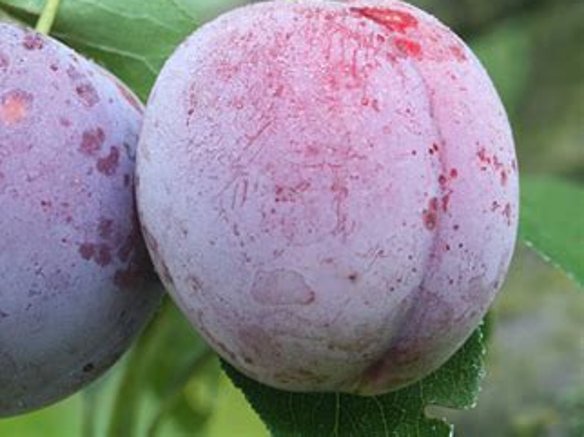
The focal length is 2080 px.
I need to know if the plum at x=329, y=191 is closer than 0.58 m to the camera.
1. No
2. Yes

2

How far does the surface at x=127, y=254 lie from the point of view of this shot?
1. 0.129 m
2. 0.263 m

2

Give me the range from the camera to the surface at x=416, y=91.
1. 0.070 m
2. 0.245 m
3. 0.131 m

2

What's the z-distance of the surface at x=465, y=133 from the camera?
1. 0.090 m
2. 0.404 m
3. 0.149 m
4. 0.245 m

4

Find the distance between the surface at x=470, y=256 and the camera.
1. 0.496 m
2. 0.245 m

2

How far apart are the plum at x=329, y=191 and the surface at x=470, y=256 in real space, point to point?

0.020 m

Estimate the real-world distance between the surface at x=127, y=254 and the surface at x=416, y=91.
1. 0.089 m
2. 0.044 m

2

